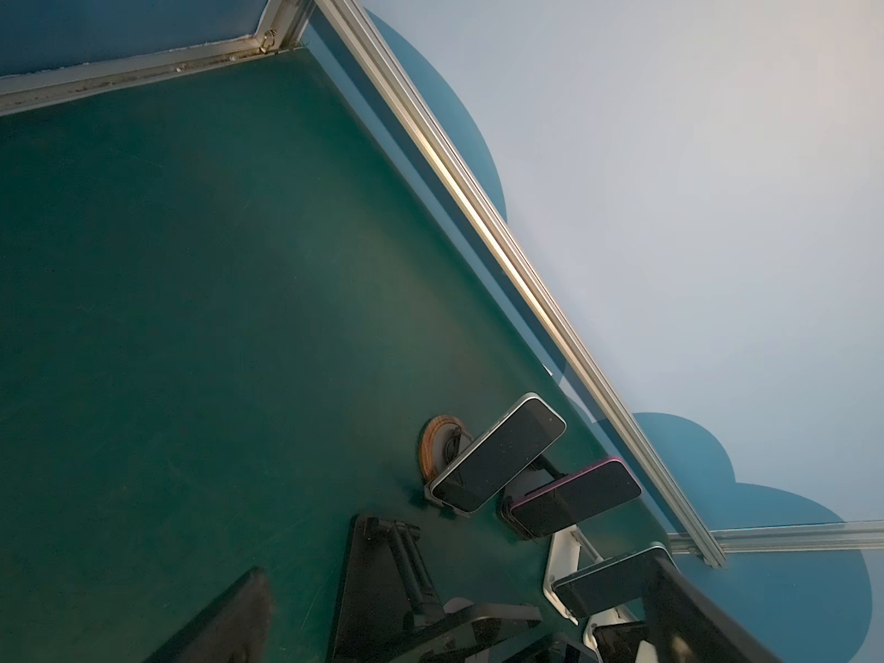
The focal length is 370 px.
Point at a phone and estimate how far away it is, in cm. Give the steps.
Location: (527, 429)
Endpoints: (443, 505), (550, 408)
Size in pixels = √((550 − 443)² + (505 − 408)²) = 144 px
Real size ≈ 14.5 cm
Distance from the camera = focal length × real size ÷ size in pixels = 370 × 14.5 ÷ 144 = 37.3 cm
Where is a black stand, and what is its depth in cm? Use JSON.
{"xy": [366, 641], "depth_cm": 29.3}
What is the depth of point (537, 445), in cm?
37.1
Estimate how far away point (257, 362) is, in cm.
30.0
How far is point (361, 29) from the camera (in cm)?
40.5
